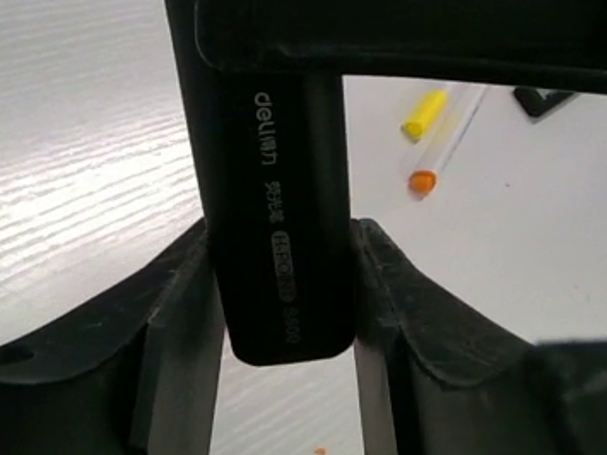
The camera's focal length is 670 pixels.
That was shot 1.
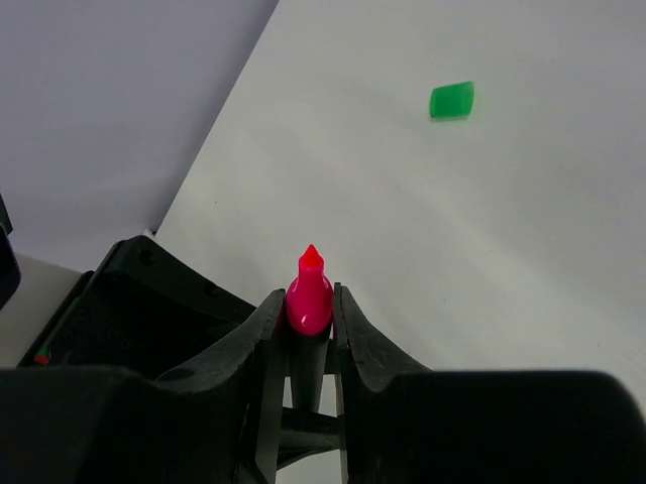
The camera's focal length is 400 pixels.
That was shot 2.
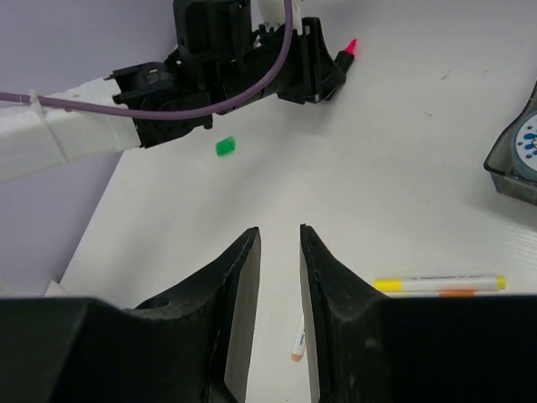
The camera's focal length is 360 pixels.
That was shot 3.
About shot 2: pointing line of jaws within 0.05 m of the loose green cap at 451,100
nope
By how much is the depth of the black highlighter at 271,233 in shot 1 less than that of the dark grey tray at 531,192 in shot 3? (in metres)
0.182
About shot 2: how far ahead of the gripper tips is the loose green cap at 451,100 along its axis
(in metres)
0.199
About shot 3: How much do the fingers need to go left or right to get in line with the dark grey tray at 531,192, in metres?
right 0.209
